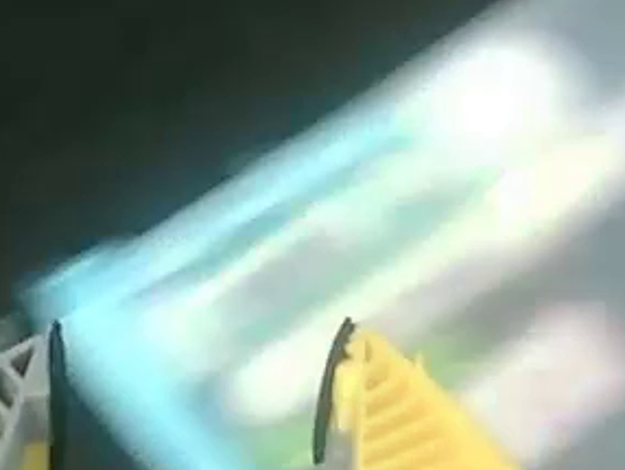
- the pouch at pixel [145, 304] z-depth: 17.5 cm.
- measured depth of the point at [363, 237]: 18.0 cm.
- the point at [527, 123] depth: 18.3 cm.
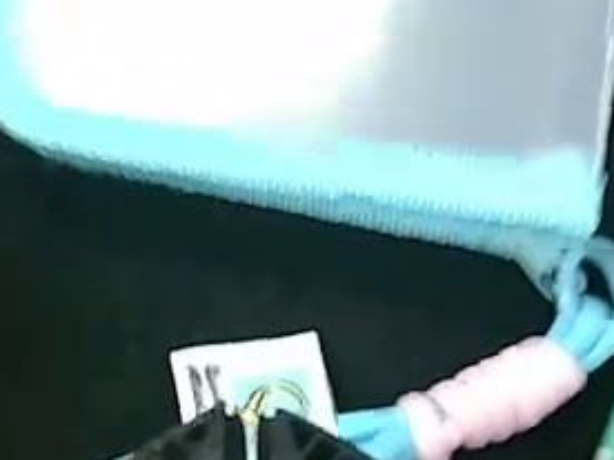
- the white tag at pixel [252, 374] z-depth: 20.7 cm.
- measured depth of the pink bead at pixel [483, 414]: 19.8 cm.
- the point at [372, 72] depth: 22.5 cm.
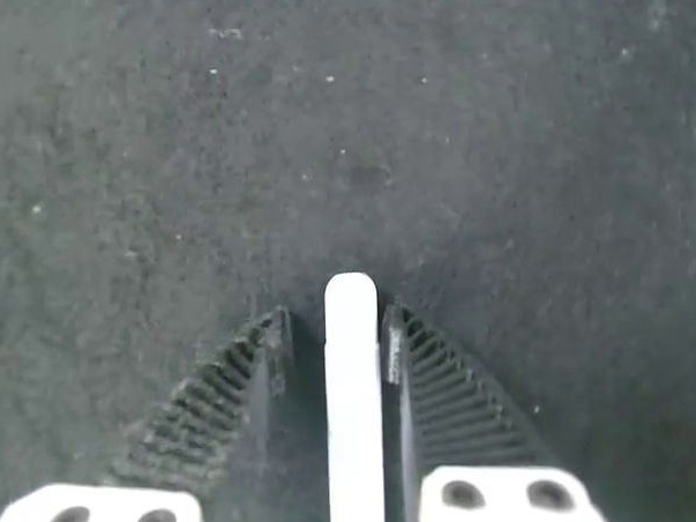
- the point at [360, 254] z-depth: 11.9 cm.
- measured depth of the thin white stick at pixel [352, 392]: 11.3 cm.
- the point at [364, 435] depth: 11.3 cm.
